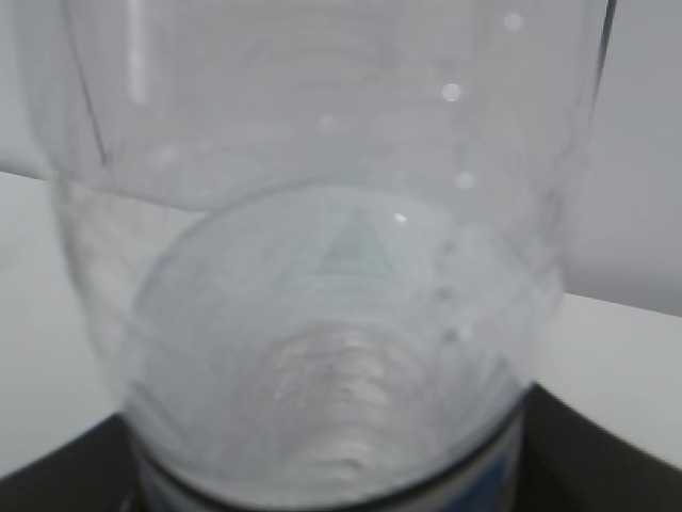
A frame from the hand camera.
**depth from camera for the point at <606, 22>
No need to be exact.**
The camera is 299 millimeters from the point at <606, 22>.

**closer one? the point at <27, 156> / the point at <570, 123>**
The point at <570, 123> is in front.

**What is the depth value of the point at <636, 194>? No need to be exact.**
The depth is 338 millimeters.

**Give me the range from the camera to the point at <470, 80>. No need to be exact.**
Somewhere near 373 millimeters.

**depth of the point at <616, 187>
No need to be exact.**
Estimated at 341 millimeters.

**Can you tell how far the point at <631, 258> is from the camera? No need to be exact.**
Close to 360 millimeters.

